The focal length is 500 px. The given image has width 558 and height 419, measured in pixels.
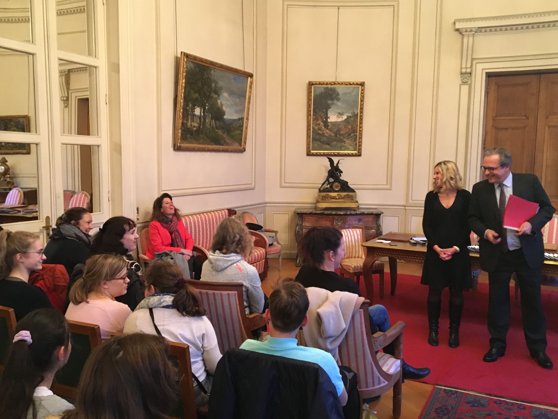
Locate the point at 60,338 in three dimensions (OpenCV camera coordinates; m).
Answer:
(-0.74, 0.44, 1.69)

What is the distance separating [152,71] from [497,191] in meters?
3.83

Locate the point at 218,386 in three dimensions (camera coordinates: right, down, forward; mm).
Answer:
(-227, 666, 1877)

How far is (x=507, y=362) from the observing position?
3910mm

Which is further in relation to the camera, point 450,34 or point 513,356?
point 450,34

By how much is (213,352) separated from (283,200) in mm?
5809

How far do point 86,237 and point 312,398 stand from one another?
101 inches

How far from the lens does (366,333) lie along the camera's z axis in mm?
2579

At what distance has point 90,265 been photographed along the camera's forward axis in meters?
2.56

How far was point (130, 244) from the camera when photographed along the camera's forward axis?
3473 mm

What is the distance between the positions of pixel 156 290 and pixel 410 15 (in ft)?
21.8

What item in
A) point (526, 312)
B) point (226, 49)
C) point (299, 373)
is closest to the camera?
point (299, 373)

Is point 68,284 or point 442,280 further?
point 442,280

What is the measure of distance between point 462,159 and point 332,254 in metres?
5.23

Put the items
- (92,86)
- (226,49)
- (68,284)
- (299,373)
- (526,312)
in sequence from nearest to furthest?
(299,373)
(68,284)
(526,312)
(92,86)
(226,49)

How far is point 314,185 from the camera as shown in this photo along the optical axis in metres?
8.00

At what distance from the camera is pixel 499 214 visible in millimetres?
3835

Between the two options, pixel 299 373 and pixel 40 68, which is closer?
pixel 299 373

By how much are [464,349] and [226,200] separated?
155 inches

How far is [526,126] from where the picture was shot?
7186mm

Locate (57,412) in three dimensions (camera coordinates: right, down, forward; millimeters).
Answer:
(-696, 637, 1556)

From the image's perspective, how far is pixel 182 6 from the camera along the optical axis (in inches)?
235

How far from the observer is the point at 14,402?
153 cm
